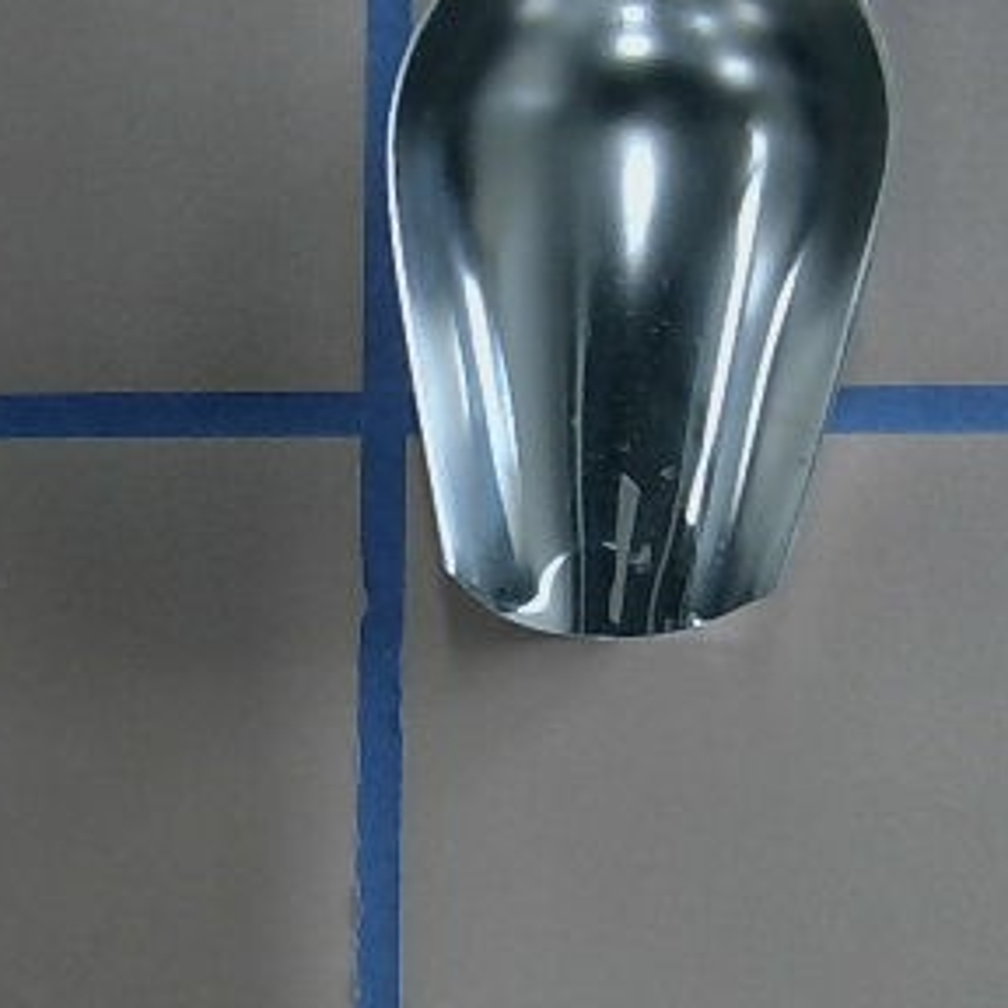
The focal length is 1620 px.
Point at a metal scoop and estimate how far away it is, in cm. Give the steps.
Pixel: (642, 243)
Edge pixels: (390, 222), (873, 222)
Size in the image = 873 - 390 = 483 px
True size: about 9.4 cm
Distance = focal length * true size / size in the image = 1620 * 9.4 / 483 = 31.5 cm
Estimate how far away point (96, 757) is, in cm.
36.7
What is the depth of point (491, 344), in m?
0.33
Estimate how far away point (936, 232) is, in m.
0.35
